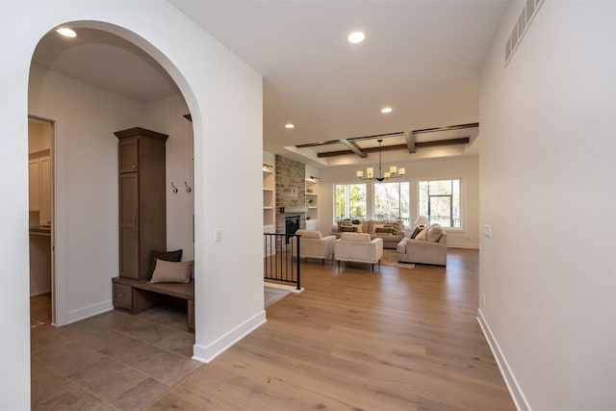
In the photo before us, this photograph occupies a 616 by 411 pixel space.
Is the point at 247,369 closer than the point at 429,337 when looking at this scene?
Yes

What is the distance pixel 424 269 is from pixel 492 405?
3.81 metres

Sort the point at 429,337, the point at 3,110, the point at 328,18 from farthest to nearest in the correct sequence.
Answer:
the point at 429,337
the point at 328,18
the point at 3,110

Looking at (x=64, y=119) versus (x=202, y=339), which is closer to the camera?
(x=202, y=339)

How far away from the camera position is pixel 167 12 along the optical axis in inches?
75.3

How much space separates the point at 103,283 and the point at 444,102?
525cm

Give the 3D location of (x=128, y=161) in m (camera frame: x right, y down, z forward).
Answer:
(-2.33, -0.57, 3.28)

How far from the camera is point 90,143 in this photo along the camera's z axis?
123 inches

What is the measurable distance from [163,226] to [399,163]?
7411 mm

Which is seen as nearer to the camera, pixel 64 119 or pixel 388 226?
pixel 64 119

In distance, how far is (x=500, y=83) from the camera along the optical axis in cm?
208

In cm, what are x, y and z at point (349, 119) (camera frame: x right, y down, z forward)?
(74, -152, 448)

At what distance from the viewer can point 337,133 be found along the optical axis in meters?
5.32

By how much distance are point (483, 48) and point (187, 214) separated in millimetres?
3840

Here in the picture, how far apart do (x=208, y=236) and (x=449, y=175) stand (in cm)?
801

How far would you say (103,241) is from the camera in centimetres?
323

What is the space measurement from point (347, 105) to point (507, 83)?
2188mm

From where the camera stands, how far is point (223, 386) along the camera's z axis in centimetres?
186

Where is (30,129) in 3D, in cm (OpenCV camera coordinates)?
(-460, -126, 419)

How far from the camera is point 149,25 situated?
1784mm

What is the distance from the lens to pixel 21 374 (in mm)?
1132

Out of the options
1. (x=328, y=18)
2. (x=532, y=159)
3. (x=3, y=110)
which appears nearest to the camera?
(x=3, y=110)

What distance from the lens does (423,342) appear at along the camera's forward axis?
2455 mm
